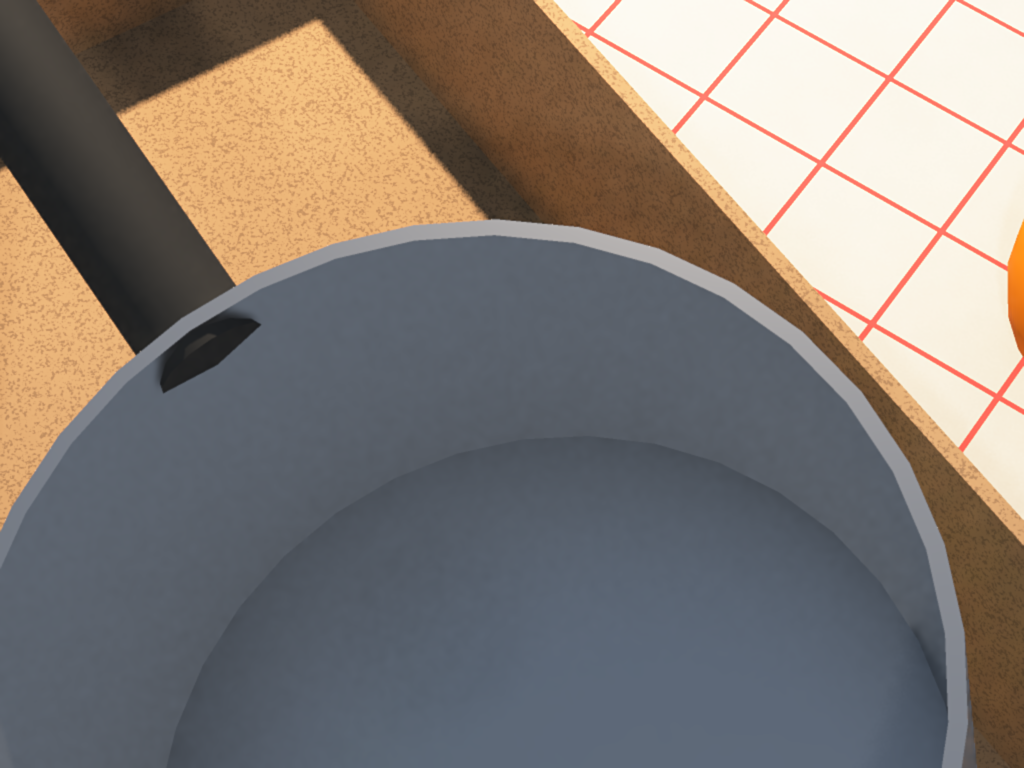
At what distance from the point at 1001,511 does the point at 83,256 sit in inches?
8.26

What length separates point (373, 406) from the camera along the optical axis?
0.518 meters

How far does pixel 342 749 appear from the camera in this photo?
0.529 meters

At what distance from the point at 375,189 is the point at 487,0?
0.208 ft

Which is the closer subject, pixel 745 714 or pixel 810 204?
pixel 745 714

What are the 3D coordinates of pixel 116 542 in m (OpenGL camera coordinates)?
(-0.073, -0.029, -0.491)

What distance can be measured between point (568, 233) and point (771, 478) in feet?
0.294

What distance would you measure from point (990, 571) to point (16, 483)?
0.230m

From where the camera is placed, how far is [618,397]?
520mm

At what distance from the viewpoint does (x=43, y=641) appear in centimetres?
47.7

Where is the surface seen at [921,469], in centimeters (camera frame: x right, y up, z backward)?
(9.0, -1.9, -58.8)

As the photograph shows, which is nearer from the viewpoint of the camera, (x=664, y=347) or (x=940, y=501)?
(x=664, y=347)

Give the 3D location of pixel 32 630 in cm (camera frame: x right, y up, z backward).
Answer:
(-8.5, -4.4, -47.3)

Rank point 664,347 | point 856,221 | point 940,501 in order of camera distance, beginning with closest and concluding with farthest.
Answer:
1. point 664,347
2. point 940,501
3. point 856,221

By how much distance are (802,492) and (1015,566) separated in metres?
0.079

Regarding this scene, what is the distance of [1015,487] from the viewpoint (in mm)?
666

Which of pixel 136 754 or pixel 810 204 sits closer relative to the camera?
pixel 136 754

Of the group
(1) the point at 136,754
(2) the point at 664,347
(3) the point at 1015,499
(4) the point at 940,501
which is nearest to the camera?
(2) the point at 664,347

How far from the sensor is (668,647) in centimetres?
52.3

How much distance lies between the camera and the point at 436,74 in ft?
2.318

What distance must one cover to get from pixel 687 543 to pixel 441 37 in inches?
8.29

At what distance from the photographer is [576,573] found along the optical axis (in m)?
0.532

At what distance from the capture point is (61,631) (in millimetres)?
483
